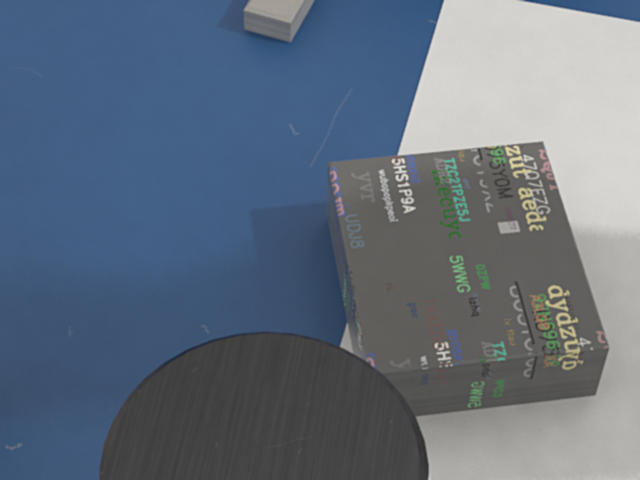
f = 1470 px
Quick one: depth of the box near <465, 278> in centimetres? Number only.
45.1

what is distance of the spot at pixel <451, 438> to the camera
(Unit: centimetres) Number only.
44.7

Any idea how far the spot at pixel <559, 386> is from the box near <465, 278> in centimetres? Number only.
4.4

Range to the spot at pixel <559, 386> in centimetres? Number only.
44.9

